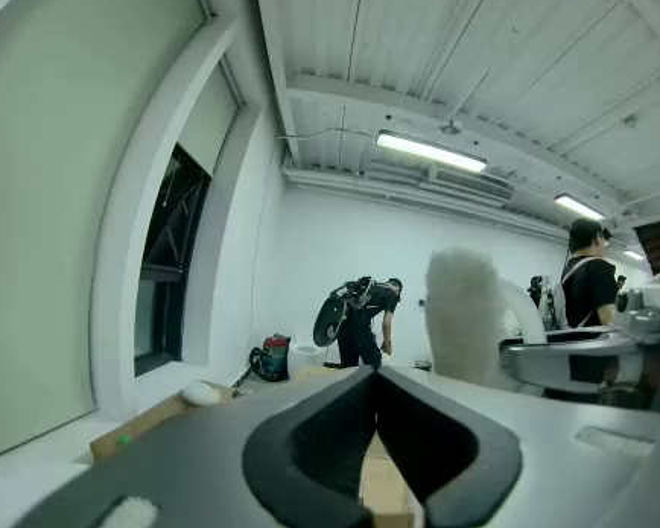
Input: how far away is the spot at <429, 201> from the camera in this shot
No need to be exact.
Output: Its depth is about 299 cm.
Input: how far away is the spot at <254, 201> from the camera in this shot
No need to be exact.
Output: Its depth is about 223 cm.
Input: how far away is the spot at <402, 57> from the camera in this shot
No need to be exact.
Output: Its depth is about 137 cm.
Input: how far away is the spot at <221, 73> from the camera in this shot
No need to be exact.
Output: Its depth is about 140 cm.
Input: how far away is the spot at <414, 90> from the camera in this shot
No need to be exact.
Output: Its depth is about 166 cm.
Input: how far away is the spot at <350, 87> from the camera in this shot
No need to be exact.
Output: Its depth is about 172 cm.
